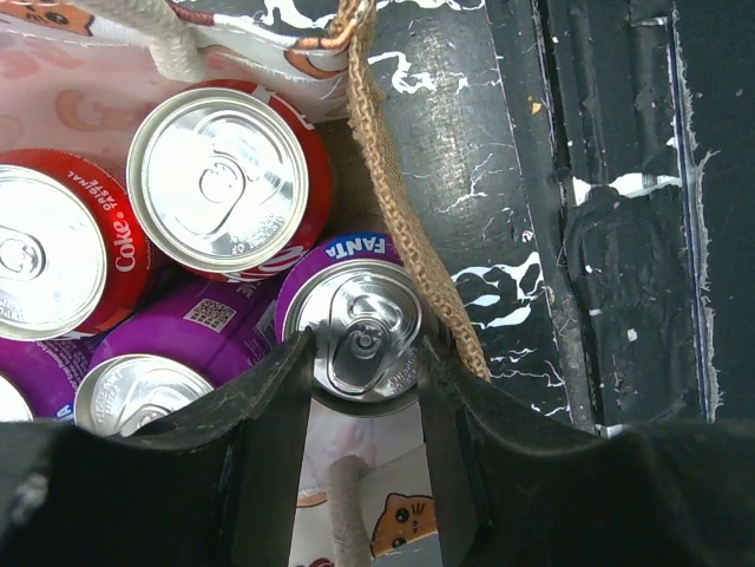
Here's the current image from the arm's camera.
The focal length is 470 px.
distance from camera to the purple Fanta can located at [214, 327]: 15.4 cm
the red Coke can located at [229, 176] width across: 6.0 cm
